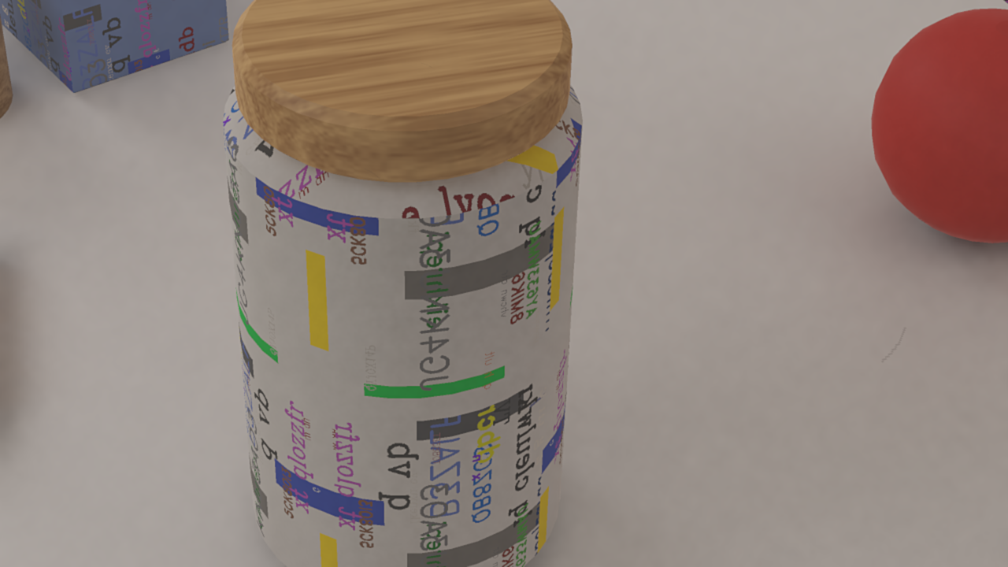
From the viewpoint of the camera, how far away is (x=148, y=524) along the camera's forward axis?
45.9 centimetres

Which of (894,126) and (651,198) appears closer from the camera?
(894,126)

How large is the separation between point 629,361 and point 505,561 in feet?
0.30

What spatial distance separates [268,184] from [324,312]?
0.095 feet

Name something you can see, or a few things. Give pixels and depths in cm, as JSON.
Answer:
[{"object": "jar", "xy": [404, 275], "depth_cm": 37.4}]

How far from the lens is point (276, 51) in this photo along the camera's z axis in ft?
1.23

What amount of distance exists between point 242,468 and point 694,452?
4.46 inches

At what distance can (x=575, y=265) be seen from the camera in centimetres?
54.3

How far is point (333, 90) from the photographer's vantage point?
36.3 centimetres

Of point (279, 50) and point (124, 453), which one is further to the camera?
point (124, 453)

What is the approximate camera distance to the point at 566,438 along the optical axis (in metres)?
0.49

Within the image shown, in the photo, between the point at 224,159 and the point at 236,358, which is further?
the point at 224,159

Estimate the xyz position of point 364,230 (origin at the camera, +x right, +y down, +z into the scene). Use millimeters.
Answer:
(-27, -10, 368)

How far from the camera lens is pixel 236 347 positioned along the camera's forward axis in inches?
20.12

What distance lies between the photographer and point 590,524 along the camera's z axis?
0.46m

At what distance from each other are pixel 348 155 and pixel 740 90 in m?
0.28

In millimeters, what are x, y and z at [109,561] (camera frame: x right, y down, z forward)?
(-93, 65, 449)

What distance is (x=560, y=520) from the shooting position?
46.3cm
